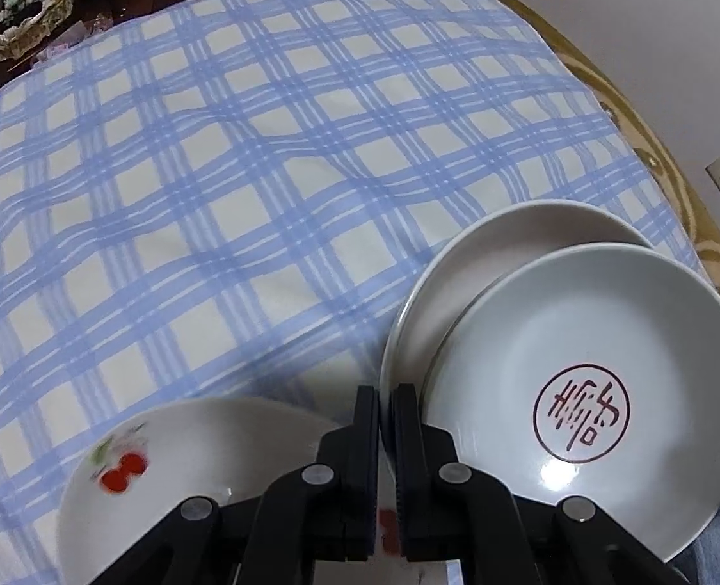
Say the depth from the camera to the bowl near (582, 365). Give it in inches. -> 5.0 inches
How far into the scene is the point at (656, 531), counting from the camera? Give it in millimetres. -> 92 millimetres
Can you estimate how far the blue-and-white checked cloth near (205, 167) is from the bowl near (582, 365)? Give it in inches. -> 9.0 inches
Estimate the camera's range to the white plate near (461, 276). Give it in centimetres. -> 12.6 centimetres
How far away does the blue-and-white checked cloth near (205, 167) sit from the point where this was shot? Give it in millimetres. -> 225 millimetres
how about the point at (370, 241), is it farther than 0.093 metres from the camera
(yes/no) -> yes
